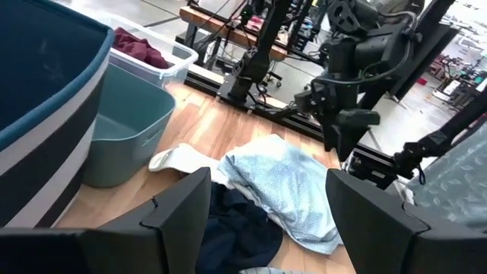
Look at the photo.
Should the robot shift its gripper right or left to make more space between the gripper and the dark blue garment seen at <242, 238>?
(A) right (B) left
A
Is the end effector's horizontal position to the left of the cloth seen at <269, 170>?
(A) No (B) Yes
B
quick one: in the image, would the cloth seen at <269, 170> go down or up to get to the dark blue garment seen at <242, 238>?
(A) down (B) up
A
